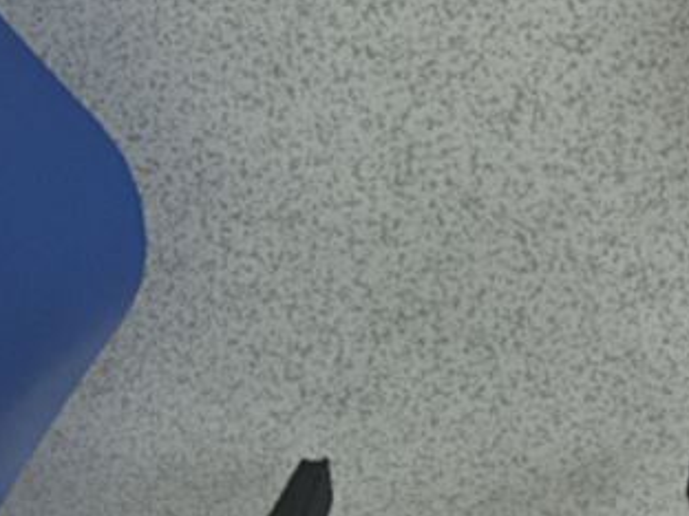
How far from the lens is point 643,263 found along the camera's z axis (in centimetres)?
13.6

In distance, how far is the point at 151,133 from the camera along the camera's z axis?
0.490 feet

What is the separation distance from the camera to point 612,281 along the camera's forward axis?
138 millimetres

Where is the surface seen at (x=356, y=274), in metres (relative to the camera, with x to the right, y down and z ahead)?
(0.003, 0.004, 0.150)

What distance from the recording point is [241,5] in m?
0.14

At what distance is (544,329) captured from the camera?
0.475 ft

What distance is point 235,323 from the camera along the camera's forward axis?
0.16 metres

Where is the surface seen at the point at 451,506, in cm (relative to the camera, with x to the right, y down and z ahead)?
(2.7, 6.6, 16.5)

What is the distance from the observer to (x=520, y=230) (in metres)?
0.14

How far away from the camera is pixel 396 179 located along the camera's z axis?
0.14 meters

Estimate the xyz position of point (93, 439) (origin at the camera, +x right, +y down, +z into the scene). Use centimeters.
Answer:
(-7.5, 5.3, 18.2)

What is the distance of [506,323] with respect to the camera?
146 mm
